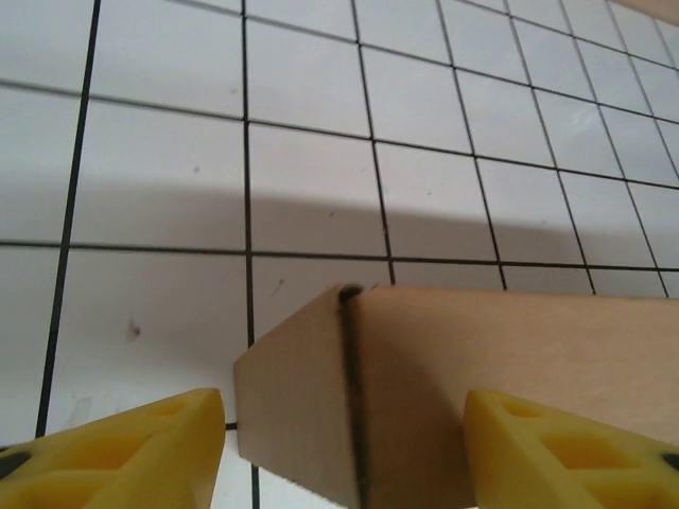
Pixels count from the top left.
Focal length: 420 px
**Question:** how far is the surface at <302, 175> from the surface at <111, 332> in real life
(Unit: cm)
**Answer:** approx. 15.6 cm

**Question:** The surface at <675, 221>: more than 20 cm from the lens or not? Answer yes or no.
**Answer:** yes

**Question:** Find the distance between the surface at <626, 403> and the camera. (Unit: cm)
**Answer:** approx. 11.6 cm

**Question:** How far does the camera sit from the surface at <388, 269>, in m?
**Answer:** approx. 0.295 m

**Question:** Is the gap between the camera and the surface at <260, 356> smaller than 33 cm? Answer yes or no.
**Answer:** yes

